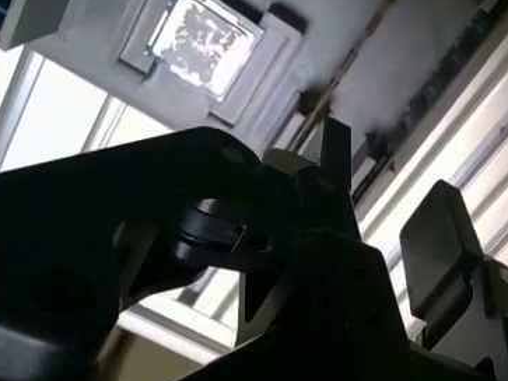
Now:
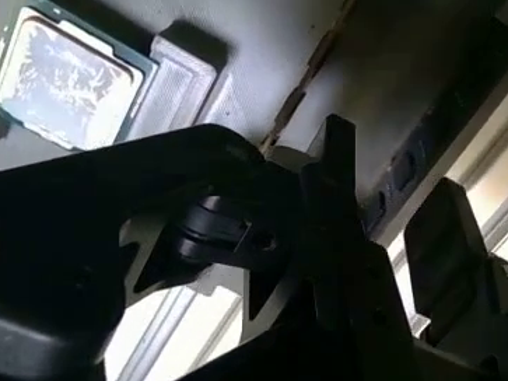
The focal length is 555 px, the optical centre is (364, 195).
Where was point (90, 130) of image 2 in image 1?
[215, 73]
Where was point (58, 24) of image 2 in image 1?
[204, 2]
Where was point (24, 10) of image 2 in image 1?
out of view
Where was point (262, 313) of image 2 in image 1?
on the gripper
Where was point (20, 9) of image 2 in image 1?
out of view
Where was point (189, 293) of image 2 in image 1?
hidden
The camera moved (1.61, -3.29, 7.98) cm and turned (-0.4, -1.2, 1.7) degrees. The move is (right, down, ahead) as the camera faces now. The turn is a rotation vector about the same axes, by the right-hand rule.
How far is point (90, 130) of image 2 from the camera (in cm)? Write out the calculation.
Same point in image 1: (215, 73)
Lens distortion: small
Corrected for the turn = (215, 73) rotated by (0.4, 1.2, -1.7) degrees = (224, 74)
Parallax in x = 224 − 90 = 134 px
Pixels from centre = 224 − 364 = -140 px
Depth = (focal length × move right − pixels from centre × move ahead) / parallax = (555 × 1.61 − (-140) × 7.98) / 134 = (893.55 − (-1117.2)) / 134 = 2010.75 / 134 = 15.0 cm
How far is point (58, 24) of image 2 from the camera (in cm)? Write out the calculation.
Same point in image 1: (204, 2)
Lens distortion: small
Corrected for the turn = (204, 2) rotated by (0.4, 1.2, -1.7) degrees = (210, 3)
Parallax in x = 210 − 58 = 152 px
Pixels from centre = 210 − 364 = -154 px
Depth = (focal length × move right − pixels from centre × move ahead) / parallax = (555 × 1.61 − (-154) × 7.98) / 152 = (893.55 − (-1228.92)) / 152 = 2122.47 / 152 = 14.0 cm
